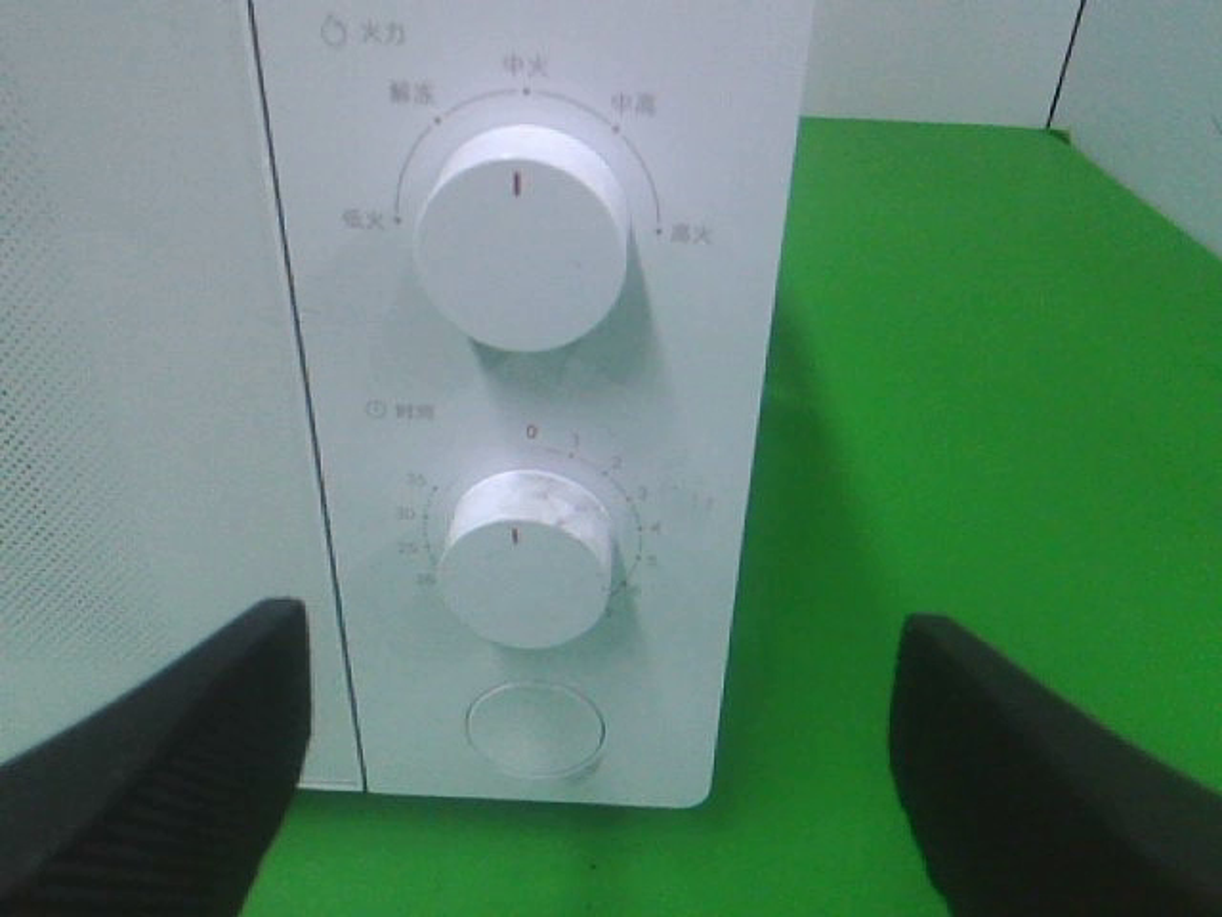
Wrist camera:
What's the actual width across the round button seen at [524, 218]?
3.5 centimetres
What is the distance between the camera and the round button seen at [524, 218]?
15.9 centimetres
